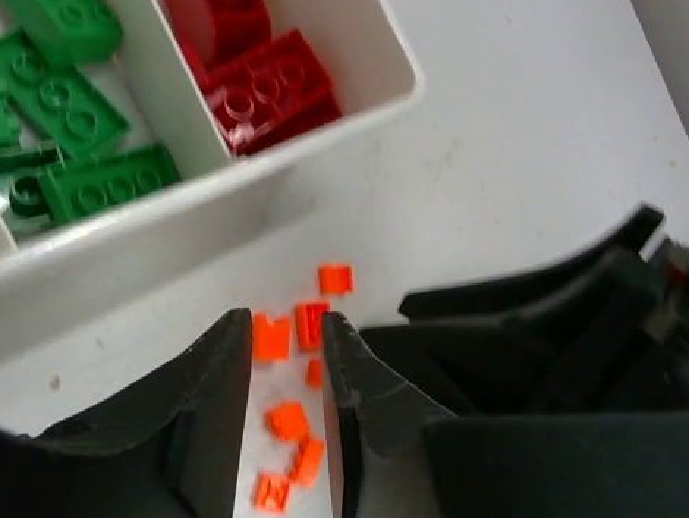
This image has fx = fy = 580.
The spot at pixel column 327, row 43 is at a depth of 27.2 centimeters.
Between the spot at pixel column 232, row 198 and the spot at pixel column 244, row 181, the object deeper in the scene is the spot at pixel column 232, row 198.
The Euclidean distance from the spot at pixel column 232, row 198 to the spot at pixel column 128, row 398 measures 21.9 centimeters.
